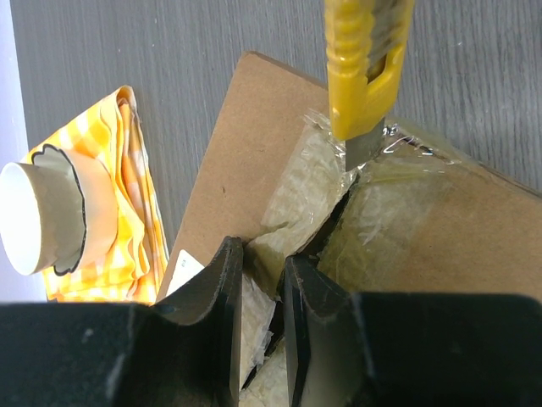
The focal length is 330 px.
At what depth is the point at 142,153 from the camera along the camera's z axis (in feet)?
1.098

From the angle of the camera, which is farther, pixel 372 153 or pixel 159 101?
pixel 159 101

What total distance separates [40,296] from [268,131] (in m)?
0.568

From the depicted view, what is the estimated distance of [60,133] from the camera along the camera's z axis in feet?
1.307

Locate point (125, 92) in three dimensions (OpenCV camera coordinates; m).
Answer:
(-0.148, -0.114, 0.334)

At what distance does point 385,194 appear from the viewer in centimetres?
11.0

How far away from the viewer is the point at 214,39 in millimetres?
269

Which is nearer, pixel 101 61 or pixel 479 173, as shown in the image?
pixel 479 173

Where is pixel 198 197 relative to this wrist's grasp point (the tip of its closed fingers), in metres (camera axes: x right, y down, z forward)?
(-0.032, -0.022, 0.013)

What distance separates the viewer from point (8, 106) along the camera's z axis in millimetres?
509

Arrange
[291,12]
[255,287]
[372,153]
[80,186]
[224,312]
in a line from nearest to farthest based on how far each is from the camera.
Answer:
1. [224,312]
2. [372,153]
3. [255,287]
4. [291,12]
5. [80,186]

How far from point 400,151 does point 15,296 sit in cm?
61.2

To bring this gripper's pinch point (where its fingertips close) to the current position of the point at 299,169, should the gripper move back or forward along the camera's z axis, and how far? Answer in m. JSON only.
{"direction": "back", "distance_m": 0.022}

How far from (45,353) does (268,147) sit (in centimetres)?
11.3

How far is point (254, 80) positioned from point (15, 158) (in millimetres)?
546

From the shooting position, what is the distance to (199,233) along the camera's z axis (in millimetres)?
165

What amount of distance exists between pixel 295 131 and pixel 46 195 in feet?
0.953

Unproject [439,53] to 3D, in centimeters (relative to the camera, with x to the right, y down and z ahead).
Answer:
(9.1, -8.2, 17.9)

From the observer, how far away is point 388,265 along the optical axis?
111mm

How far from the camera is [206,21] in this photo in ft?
0.895

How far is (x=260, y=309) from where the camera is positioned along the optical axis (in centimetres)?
13.6

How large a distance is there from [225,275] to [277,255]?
3.5 cm

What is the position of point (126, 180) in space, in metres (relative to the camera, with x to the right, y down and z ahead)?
(-0.143, -0.025, 0.326)

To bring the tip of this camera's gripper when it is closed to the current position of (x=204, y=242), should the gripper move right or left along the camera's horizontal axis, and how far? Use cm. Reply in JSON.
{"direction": "left", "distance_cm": 3.0}

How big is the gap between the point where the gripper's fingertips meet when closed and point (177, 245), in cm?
5.3

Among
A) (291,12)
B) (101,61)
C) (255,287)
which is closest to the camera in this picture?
(255,287)

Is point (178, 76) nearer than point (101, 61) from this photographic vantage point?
Yes
